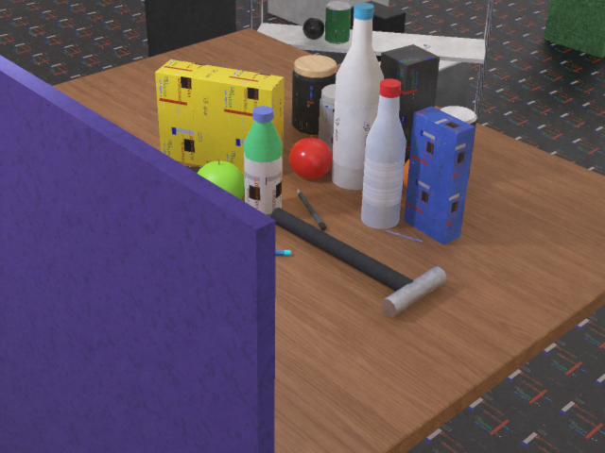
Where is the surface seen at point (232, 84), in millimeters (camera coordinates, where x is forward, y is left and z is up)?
(1474, 113, 229)

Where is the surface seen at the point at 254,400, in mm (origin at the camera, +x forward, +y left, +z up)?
(799, 42, -152)

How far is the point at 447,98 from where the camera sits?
10.529 feet

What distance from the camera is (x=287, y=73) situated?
1929 millimetres

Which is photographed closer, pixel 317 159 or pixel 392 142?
pixel 392 142

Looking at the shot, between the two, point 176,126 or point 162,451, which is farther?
point 176,126

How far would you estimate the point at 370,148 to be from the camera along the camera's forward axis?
1358 mm

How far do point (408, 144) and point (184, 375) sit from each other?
74.9 centimetres

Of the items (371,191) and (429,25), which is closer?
(371,191)

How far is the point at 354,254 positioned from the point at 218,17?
1672mm

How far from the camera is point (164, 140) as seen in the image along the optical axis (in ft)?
5.165

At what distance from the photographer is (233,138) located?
1.525 metres

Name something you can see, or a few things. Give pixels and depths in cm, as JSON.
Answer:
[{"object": "bottle", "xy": [384, 161], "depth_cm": 135.5}]

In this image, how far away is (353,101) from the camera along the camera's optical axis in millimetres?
1435

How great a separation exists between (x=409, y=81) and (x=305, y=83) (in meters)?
0.247

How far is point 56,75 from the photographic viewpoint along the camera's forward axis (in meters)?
4.117

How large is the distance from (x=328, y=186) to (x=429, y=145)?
24.4 centimetres

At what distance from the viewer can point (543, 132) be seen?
146.95 inches
